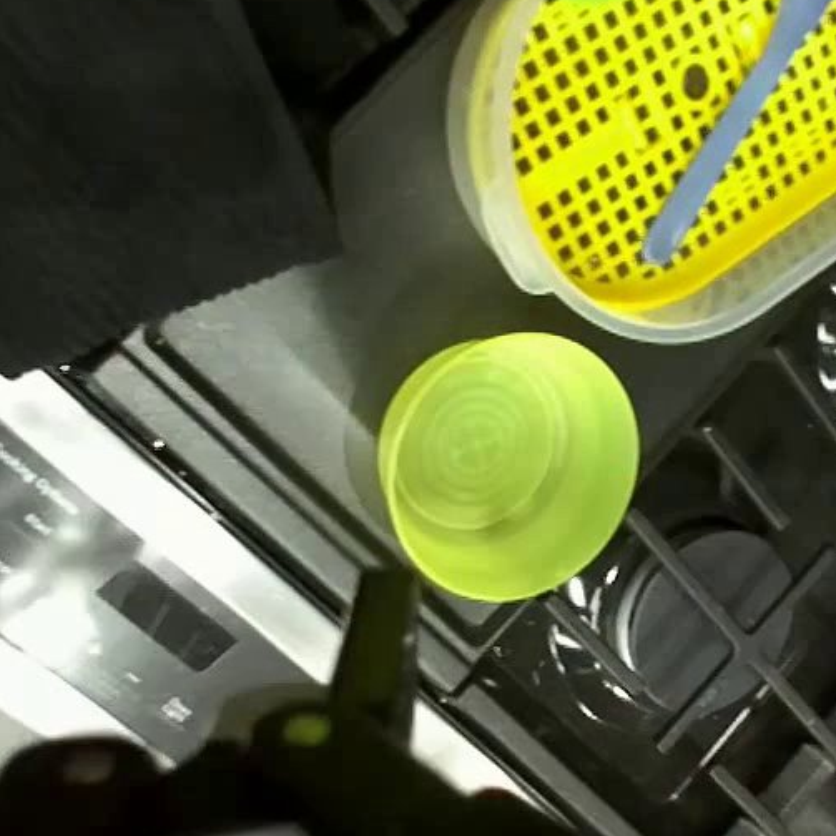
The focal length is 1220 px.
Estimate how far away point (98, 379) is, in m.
0.481
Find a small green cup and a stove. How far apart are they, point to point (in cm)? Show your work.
Small green cup: at (509, 466), depth ~ 56.7 cm
Stove: at (703, 610), depth ~ 69.1 cm
Gap in the image plane ~ 13.4 cm
Depth gap = 69.1 - 56.7 = 12.4 cm
Total distance = sqrt(gap in the image plane**2 + depth gap**2) = sqrt(13.4**2 + 12.4**2) = 18.3 cm
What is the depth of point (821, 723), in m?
0.760
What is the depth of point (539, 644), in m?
0.652
